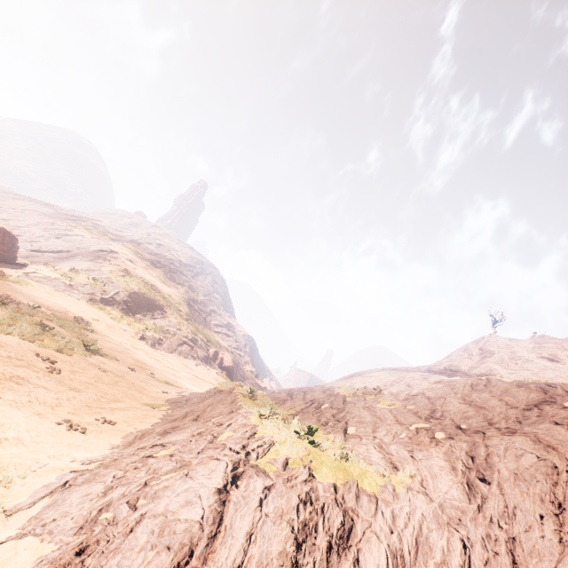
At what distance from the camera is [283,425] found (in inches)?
265

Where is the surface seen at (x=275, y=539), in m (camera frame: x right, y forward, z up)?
(-0.12, 4.15, -3.73)

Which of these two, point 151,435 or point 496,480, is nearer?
point 496,480

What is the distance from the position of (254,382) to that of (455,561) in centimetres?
5323

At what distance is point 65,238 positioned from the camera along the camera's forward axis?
45688mm

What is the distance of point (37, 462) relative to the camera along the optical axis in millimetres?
5359

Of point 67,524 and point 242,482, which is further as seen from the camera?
point 242,482

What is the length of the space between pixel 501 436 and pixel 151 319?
34.0 m

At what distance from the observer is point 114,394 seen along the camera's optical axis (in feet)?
37.8

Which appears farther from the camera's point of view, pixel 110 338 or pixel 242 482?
pixel 110 338

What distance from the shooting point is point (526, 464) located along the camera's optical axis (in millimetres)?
6559

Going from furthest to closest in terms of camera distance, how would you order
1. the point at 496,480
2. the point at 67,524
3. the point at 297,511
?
1. the point at 496,480
2. the point at 297,511
3. the point at 67,524

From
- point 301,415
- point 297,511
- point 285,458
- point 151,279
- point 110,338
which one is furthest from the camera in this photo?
point 151,279

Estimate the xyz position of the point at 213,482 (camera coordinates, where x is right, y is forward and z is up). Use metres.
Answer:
(-1.17, 4.71, -3.29)

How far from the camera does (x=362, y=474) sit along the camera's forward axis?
18.9 ft

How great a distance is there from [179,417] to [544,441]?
34.6 ft

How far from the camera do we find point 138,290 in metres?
35.0

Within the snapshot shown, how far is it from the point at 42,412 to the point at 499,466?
37.6 feet

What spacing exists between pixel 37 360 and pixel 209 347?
34166 mm

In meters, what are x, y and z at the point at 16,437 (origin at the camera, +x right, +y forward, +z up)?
(-5.55, 5.89, -3.19)

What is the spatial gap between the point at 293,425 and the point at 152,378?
13965 mm

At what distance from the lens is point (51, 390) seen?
8.85 m

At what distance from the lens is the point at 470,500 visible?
613 cm
